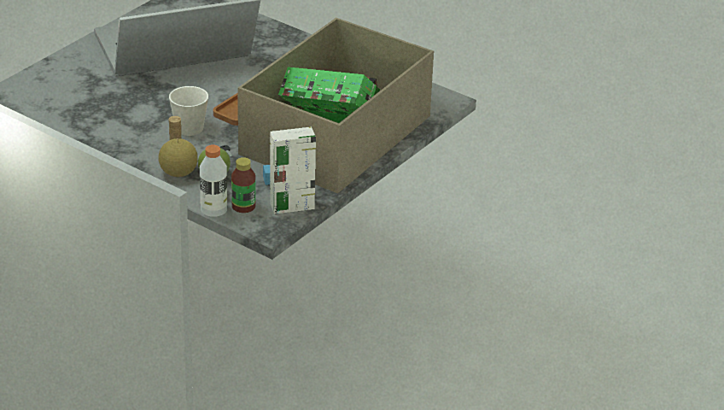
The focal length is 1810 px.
Relative to the camera, the bottle at (213, 183) sits at a depth of 3.70 meters.
The box at (326, 90) sits 3.91 meters from the camera.
Depth comparison of the spot at pixel (477, 98) and the laptop at (179, 37): the farther is the spot at pixel (477, 98).
